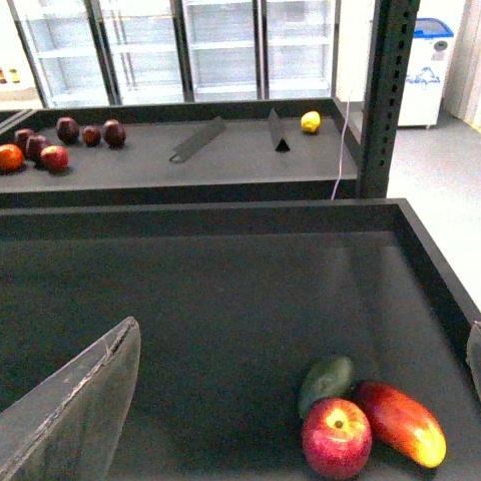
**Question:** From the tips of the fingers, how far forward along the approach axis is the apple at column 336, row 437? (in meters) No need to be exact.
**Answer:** About 0.19 meters

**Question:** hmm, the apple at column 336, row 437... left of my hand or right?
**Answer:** Right

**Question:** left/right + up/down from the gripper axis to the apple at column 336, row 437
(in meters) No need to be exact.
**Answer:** Right: 0.06 meters / down: 0.33 meters

